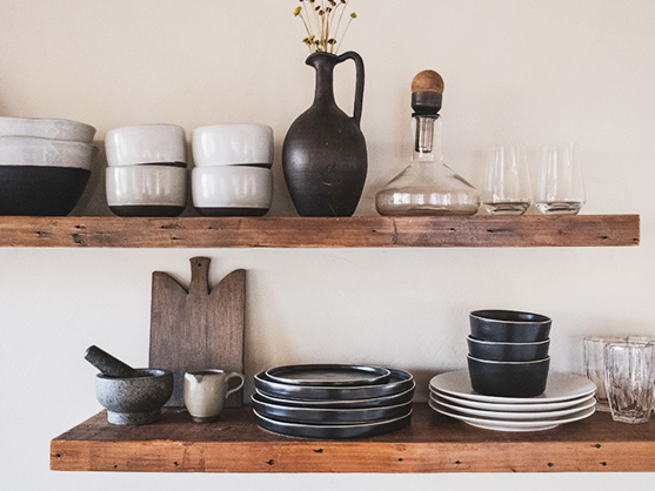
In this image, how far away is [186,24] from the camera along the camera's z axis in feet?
4.12

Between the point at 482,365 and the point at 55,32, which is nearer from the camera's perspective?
the point at 482,365

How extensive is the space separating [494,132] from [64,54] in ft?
2.98

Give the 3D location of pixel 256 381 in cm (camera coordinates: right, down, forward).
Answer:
(-13, 24, 109)

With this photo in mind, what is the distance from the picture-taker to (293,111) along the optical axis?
1242 mm

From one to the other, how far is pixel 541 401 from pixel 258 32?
895 millimetres

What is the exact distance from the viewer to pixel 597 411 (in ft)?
3.77

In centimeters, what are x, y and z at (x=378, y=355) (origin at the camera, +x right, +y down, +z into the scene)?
(10, 23, 124)

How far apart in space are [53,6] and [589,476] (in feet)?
4.85

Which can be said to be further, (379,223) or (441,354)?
(441,354)

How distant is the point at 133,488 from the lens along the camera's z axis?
127 cm

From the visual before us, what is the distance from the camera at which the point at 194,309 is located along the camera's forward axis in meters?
1.23

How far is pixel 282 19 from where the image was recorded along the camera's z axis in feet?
4.08

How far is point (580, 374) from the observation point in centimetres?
122

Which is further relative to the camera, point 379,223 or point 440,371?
point 440,371

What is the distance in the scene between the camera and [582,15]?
122cm

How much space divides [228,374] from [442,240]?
461 mm

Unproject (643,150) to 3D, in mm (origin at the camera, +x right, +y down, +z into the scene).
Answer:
(643, -192, 1216)

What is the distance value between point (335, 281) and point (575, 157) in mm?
520

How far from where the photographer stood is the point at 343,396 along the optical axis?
101cm

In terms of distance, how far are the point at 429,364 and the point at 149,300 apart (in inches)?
23.3
